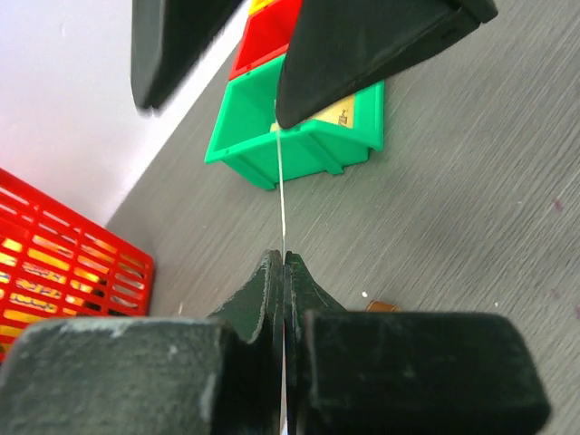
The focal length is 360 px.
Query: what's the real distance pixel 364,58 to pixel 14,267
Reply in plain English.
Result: approx 14.5 inches
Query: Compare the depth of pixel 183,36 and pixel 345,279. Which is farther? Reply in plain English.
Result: Pixel 345,279, I'd say.
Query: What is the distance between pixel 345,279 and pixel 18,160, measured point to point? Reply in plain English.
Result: Looks like 22.6 inches.
